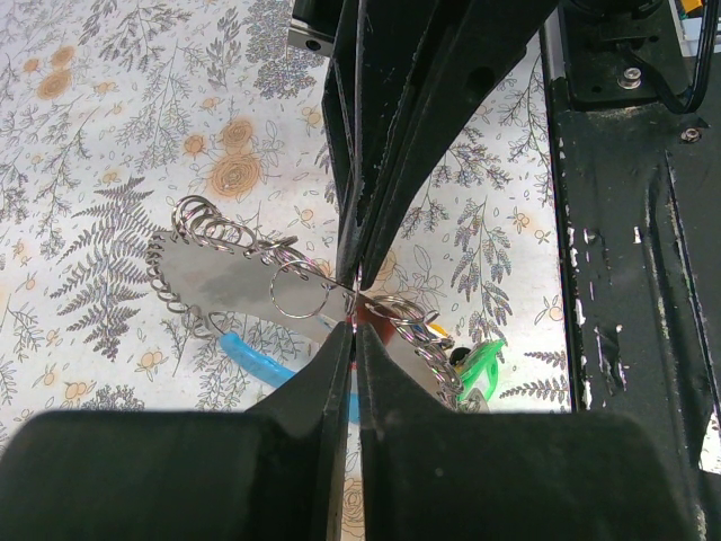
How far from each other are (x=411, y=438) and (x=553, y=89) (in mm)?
339

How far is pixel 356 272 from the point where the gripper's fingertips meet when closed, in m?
0.022

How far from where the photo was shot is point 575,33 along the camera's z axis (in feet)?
1.027

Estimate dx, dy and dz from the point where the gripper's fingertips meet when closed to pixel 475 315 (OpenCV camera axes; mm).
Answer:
(71, 5, 112)

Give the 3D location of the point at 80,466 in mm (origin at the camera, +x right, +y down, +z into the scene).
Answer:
(-21, 14, 31)

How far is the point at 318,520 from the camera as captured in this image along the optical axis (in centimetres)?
6.5

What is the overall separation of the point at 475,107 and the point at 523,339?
6.43 inches

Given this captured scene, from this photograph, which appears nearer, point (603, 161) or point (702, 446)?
point (702, 446)

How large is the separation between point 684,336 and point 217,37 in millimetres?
445

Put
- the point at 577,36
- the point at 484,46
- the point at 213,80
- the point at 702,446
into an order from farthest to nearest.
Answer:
the point at 213,80, the point at 577,36, the point at 702,446, the point at 484,46

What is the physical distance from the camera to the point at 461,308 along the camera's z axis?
265 millimetres

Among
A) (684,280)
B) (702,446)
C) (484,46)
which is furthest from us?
(684,280)

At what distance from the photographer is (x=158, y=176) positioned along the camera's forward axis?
1.188ft

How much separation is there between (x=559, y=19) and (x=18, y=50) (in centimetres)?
55.8

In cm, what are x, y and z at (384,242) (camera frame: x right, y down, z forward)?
(0.7, -1.1, 14.8)

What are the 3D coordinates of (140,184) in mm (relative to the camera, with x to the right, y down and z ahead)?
(-186, -77, 363)

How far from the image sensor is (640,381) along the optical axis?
0.228 metres

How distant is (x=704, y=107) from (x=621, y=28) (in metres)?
0.081

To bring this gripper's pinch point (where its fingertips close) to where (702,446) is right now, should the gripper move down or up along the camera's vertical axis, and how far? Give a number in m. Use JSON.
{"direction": "down", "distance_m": 0.065}

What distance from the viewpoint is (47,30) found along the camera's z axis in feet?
1.588

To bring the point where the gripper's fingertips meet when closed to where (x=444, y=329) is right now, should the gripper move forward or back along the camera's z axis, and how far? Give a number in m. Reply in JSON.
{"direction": "forward", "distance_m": 0.113}

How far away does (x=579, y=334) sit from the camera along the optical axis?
244mm

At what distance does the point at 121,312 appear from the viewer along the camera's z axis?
318 millimetres

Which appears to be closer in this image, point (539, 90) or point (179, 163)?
point (539, 90)

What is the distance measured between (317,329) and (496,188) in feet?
0.548

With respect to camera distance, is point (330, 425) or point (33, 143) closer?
point (330, 425)

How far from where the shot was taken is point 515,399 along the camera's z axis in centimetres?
23.9
